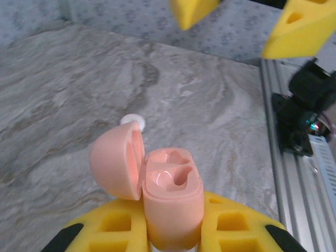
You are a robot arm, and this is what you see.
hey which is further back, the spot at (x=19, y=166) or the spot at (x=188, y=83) the spot at (x=188, y=83)
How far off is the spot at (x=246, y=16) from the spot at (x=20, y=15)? 67.9 cm
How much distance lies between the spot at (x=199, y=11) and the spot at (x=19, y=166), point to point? 36.9 cm
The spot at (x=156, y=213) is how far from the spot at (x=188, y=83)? 51.6 cm
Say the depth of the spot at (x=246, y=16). 64.0 cm
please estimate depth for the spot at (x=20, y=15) 59.6 cm
